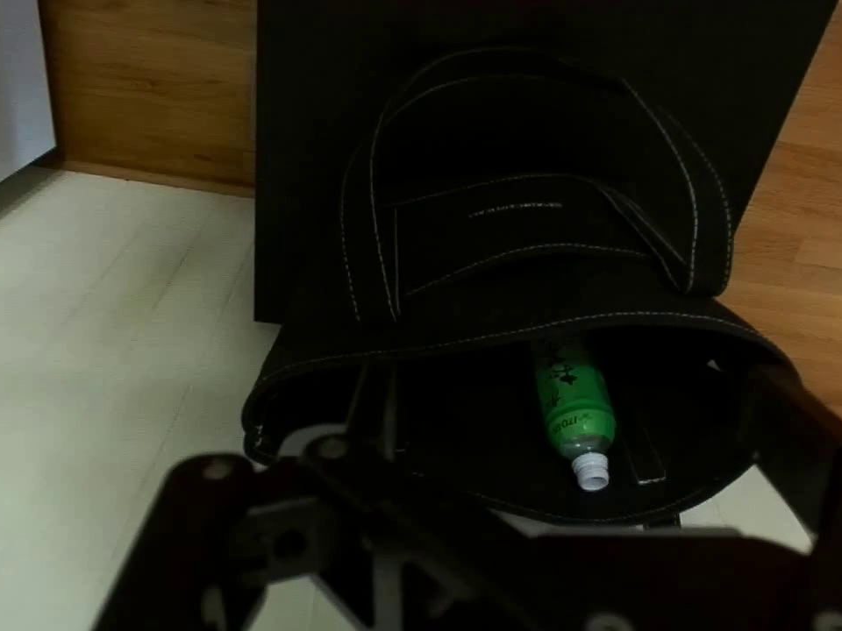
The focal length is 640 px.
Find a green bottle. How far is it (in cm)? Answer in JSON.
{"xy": [576, 403], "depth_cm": 59.7}
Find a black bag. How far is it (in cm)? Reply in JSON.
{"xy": [510, 293], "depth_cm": 48.6}
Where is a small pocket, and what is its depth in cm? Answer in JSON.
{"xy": [526, 229], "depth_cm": 54.2}
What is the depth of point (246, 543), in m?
0.10
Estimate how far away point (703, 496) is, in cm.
53.6
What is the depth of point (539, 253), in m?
0.51
